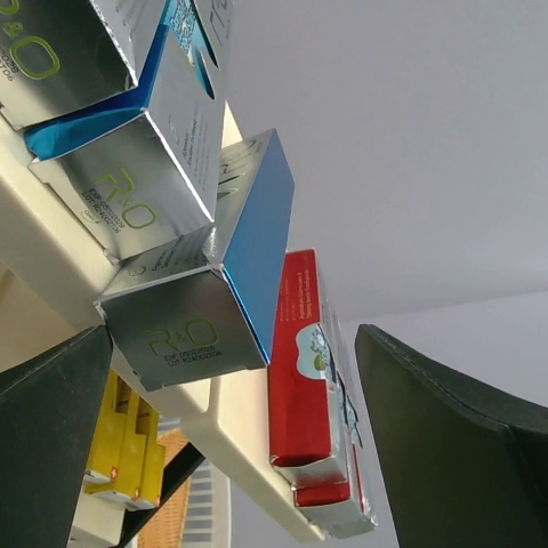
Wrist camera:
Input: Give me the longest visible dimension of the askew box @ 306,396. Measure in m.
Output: Around 0.193 meters, longest side.
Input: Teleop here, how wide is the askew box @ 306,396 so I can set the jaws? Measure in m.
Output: Around 0.050 meters, I'd say.
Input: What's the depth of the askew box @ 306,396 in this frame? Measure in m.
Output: It's 0.306 meters away.
